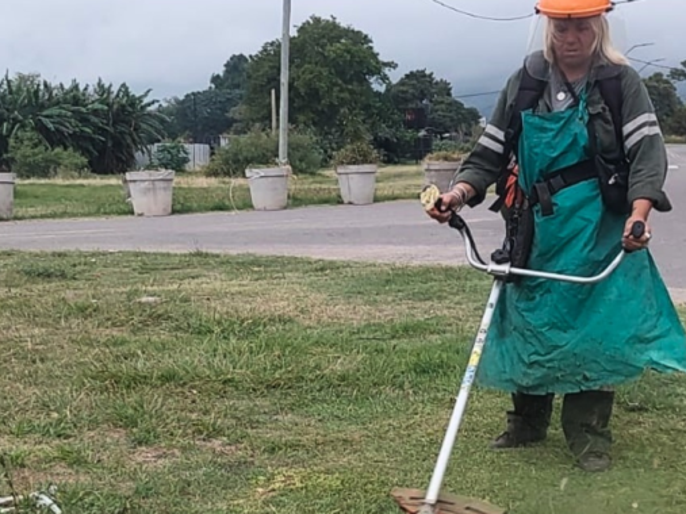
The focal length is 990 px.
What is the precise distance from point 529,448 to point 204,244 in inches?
355

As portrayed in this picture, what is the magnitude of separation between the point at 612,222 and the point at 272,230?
11.0 metres

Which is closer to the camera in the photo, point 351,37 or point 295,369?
point 295,369

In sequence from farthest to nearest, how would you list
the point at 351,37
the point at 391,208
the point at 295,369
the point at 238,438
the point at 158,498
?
the point at 351,37 > the point at 391,208 > the point at 295,369 > the point at 238,438 > the point at 158,498

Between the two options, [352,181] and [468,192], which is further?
[352,181]

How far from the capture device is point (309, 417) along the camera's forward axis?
14.1 feet

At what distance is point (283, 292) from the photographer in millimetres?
7475

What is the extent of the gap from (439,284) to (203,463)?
14.3ft

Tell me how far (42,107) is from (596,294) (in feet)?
129

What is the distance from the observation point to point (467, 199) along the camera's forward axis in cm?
364

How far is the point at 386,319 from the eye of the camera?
6343 mm

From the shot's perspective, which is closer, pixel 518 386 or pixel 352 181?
pixel 518 386

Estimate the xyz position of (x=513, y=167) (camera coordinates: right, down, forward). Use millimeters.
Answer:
(653, -345, 3773)

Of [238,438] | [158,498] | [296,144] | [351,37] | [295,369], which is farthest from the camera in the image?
[351,37]

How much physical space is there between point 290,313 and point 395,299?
1018 mm

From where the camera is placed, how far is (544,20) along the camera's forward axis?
11.6 ft

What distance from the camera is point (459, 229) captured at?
3.45 m

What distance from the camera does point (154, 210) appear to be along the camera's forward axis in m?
18.3

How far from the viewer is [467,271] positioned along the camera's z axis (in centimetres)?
873

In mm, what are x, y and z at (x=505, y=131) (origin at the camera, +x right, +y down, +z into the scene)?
(610, -470, 3701)

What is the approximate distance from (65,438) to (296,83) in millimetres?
54427

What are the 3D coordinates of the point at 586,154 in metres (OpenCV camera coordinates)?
(0.87, -0.36, 3.51)

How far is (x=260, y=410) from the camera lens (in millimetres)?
4407
